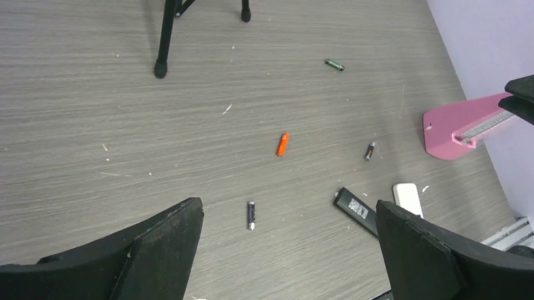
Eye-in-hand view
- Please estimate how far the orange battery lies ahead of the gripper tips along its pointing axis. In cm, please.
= 29
